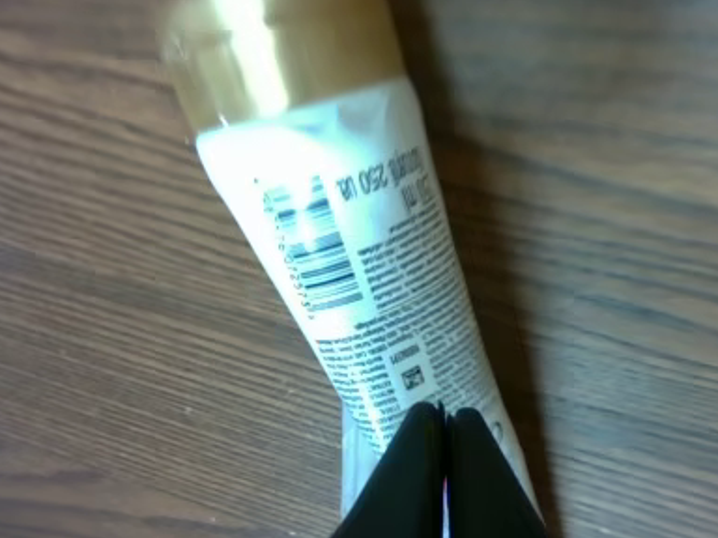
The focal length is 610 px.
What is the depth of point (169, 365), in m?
0.20
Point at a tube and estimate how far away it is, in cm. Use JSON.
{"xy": [281, 51], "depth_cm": 11.0}
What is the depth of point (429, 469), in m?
0.07
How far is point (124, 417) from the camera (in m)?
0.22
